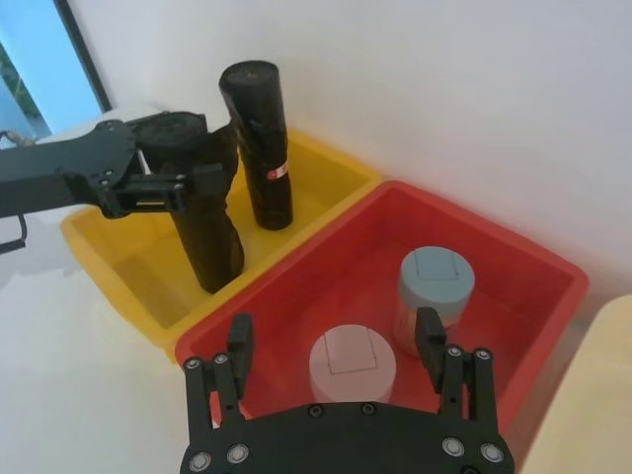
the blue-grey lid seen at (434, 276) to the pale lid seen at (353, 361) dist = 82 mm.
sensor-to-pale lid seen at (353, 361) distance = 216 mm.
nearer of the blue-grey lid seen at (434, 276) and pixel (336, 427) = Pixel (336, 427).
measured depth of pixel (124, 186) = 227 mm.
